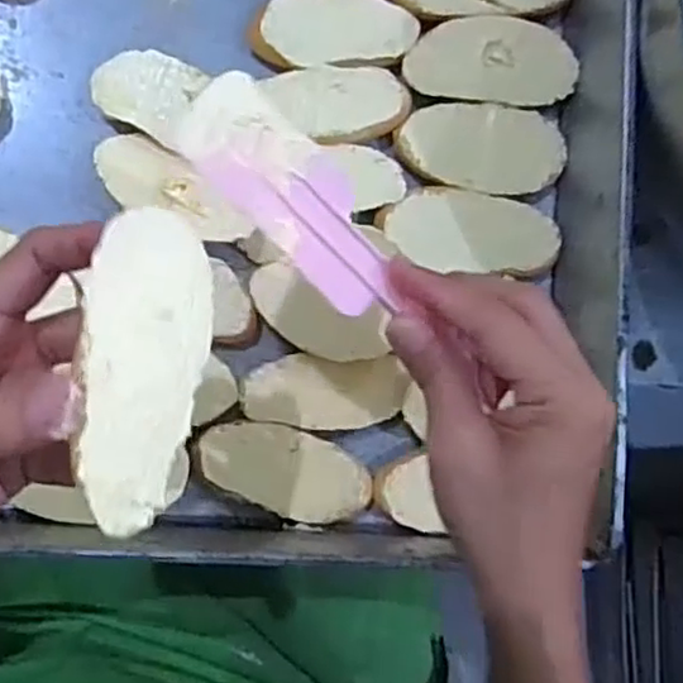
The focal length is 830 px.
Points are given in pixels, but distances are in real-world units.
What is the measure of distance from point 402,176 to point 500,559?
0.21 meters

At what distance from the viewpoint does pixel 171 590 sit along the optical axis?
1.517ft

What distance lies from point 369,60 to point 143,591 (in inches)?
12.14

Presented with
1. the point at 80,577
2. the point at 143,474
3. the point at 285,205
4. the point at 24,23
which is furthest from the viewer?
the point at 80,577

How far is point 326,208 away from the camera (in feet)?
0.96

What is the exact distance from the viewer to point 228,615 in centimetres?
46.2

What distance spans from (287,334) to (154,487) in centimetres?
17.7

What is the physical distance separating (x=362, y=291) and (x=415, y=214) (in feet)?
0.44

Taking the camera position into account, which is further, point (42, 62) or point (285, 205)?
point (42, 62)

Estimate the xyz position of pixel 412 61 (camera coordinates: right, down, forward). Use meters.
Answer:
(0.036, -0.145, 0.425)

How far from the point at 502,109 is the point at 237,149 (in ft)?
0.70

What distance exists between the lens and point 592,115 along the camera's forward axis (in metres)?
0.42

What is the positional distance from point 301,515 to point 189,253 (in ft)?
0.65

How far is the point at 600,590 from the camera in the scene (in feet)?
3.22

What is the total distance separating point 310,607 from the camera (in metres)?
0.48

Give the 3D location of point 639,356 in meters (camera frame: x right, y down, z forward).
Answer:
(0.162, 0.007, 0.467)

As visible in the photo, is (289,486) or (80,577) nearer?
(289,486)

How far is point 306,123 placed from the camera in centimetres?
41.3

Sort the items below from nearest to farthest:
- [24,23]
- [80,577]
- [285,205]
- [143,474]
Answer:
[143,474], [285,205], [24,23], [80,577]

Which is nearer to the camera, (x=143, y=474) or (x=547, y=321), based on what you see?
(x=143, y=474)

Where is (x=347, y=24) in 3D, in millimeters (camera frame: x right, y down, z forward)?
(2, -162, 418)

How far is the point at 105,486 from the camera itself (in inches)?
9.17

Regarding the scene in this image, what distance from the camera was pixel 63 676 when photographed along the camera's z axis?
0.39 m
